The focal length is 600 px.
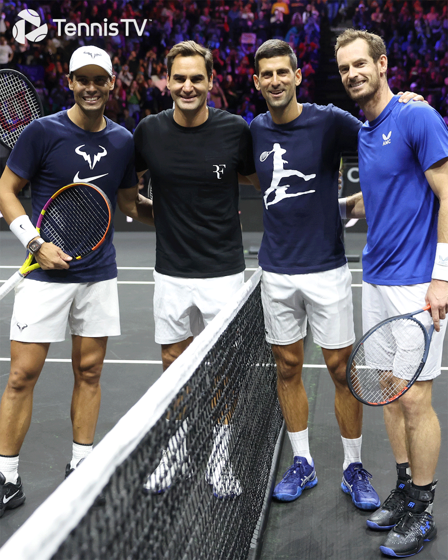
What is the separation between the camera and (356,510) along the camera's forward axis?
2.68 meters

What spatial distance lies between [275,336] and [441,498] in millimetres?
1036

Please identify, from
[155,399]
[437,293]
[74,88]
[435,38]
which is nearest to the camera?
[155,399]

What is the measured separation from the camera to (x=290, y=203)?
8.86 feet

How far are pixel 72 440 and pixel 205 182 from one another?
1607 millimetres

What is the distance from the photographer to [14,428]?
2707mm

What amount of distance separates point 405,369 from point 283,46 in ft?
4.79

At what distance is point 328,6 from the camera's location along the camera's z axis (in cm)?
1354

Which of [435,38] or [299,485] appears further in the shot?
[435,38]

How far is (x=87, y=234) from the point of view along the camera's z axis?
9.18 feet

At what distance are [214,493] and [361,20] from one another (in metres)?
13.4

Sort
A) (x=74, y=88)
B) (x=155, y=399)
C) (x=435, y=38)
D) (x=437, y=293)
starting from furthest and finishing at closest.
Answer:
1. (x=435, y=38)
2. (x=74, y=88)
3. (x=437, y=293)
4. (x=155, y=399)

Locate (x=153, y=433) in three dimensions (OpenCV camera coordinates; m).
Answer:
(-0.15, 0.32, 1.25)

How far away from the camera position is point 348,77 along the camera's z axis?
7.96 feet

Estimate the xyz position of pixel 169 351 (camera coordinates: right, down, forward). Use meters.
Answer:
(-0.27, 0.34, 2.93)

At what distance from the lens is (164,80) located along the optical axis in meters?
13.2

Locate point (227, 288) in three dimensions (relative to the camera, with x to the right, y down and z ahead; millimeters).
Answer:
(15, 41, 2799)

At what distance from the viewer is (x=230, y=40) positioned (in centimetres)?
1362

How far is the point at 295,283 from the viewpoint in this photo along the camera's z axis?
108 inches

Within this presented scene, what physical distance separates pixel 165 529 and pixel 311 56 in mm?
13357

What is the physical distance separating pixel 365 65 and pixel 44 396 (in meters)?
2.87

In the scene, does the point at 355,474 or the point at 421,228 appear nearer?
the point at 421,228

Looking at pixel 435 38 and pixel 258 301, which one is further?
pixel 435 38
